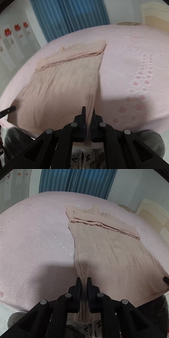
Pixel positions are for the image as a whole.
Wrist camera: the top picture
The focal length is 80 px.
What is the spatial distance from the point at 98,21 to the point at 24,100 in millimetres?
2271

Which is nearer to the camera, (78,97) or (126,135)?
(126,135)

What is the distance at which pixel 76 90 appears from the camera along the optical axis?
0.630 ft

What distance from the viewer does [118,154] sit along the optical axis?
0.038 meters

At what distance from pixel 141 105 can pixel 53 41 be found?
1539 millimetres

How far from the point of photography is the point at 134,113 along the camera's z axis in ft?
0.402

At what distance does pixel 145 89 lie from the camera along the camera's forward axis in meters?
0.147

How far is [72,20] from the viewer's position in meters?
1.591

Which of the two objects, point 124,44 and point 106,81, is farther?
point 124,44

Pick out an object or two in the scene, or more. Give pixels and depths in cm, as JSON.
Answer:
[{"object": "bed", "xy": [138, 58], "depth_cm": 23.3}]

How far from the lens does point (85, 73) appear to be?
0.237 metres

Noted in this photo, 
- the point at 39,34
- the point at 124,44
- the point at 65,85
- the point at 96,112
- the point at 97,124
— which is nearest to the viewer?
the point at 97,124

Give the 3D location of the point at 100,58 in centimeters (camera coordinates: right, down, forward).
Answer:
(5.7, -9.6, 28.1)

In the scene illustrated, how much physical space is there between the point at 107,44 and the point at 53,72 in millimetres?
312

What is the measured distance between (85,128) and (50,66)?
35.6 cm

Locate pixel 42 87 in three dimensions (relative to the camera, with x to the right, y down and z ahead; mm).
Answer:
(-144, 9, 251)

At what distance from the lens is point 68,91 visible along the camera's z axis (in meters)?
0.198

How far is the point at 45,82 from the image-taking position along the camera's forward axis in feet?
0.895
